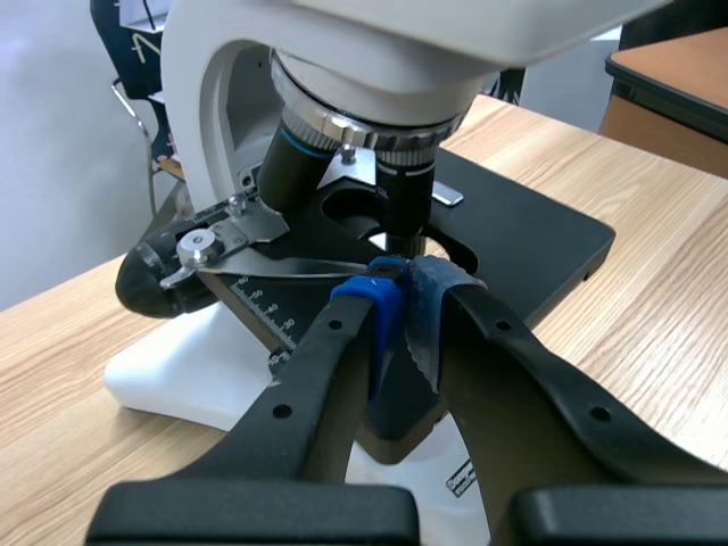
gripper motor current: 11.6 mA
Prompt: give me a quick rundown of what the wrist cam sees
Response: A microscope with a white body fills most of the view, with its objectives pointing down at the stage. The dark gripper fingers reach in from the bottom edge, with their tips close together in front of the stage. Part of a grey wall or floor and some other furniture show in the background.

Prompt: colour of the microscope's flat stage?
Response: Black

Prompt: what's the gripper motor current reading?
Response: The gripper motor current reads 11.6 mA.

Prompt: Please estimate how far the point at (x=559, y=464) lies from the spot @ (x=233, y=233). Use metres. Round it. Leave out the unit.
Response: 0.15

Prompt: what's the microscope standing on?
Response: It's standing on a light wood-grain tabletop.

